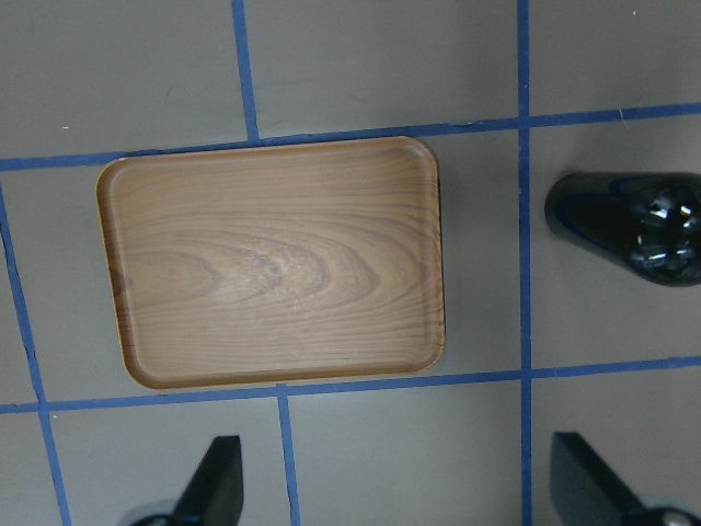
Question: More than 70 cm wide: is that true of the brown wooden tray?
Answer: nope

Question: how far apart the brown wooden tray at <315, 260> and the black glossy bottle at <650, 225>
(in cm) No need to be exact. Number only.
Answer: 27

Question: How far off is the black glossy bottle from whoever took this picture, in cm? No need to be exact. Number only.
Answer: 32

